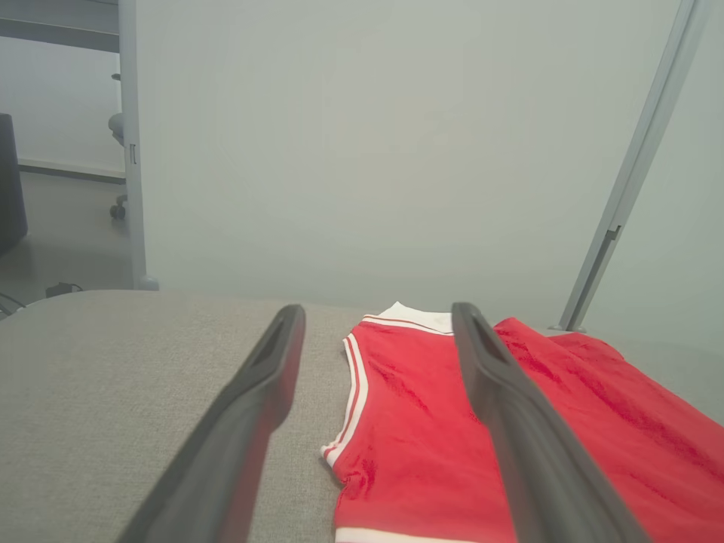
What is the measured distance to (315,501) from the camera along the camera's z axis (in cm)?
23.3

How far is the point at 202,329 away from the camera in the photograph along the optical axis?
0.408 meters

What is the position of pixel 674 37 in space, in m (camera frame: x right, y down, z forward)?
(0.594, -0.449, 0.661)

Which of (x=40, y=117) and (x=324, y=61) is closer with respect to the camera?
(x=324, y=61)

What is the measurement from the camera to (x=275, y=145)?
716 millimetres

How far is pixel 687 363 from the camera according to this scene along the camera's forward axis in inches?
19.83

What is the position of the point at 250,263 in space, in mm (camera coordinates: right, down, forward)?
(-232, -16, 798)

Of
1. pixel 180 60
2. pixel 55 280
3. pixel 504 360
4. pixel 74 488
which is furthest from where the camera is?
pixel 55 280

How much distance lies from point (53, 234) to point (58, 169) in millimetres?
1047

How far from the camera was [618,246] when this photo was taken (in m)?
0.820

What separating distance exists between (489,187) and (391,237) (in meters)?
0.227

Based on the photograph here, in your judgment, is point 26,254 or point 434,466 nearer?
point 434,466

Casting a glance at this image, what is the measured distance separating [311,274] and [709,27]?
929 mm

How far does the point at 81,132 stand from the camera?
2.276 meters

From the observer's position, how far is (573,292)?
860mm

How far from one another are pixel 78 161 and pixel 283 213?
2.279 m

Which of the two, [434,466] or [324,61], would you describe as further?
[324,61]

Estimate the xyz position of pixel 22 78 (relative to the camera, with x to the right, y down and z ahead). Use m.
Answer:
(-1.929, -1.101, 2.159)

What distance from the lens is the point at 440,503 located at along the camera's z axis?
22.7 centimetres

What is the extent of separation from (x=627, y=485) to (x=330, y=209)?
0.639 m

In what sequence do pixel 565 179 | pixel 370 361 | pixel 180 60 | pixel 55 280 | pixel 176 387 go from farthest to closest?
pixel 55 280, pixel 565 179, pixel 180 60, pixel 370 361, pixel 176 387

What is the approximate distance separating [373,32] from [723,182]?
832 millimetres

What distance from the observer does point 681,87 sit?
699 millimetres
